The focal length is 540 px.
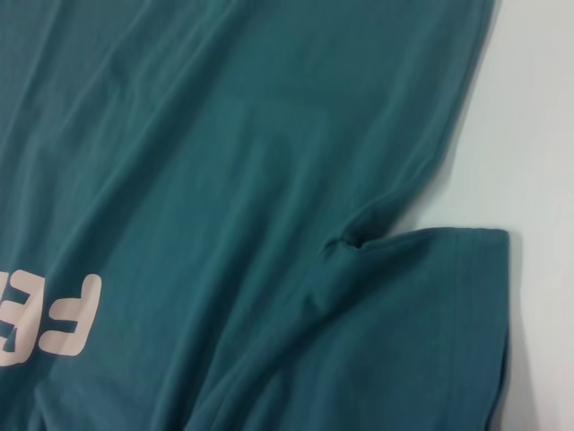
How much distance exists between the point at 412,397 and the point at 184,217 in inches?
6.00

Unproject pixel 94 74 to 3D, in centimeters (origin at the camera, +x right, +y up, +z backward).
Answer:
(-13.7, 9.9, -38.1)

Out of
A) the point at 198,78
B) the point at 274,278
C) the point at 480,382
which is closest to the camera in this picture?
the point at 480,382

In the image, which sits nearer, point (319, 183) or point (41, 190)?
point (319, 183)

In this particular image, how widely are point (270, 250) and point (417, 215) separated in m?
0.07

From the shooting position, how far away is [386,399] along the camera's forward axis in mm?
217

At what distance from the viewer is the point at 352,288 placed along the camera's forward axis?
9.18 inches

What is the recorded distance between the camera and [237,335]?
0.26 metres

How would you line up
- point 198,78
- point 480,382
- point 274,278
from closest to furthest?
1. point 480,382
2. point 274,278
3. point 198,78

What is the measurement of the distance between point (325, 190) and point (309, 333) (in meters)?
0.07

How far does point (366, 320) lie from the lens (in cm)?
22.9

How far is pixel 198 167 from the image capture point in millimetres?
304

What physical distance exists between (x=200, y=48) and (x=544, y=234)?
0.22 m

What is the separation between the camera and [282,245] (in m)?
0.26

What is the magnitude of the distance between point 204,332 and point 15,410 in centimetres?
13.0

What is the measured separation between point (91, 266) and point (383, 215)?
0.18 meters

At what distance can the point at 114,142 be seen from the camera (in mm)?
348

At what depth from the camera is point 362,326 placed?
0.750ft

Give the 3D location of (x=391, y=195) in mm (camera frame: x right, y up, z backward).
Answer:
(44, 10, -243)

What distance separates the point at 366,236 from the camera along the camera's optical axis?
24.2 cm

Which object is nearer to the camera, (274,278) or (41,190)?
(274,278)

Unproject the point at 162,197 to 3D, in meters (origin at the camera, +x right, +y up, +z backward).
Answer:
(-0.073, 0.011, -0.309)

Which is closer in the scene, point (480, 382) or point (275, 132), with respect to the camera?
point (480, 382)
